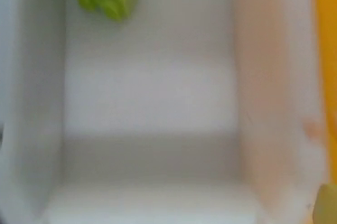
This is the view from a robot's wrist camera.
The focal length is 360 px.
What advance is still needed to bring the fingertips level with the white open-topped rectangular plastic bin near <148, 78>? 113 mm
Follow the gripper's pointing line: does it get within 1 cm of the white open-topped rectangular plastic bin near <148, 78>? No
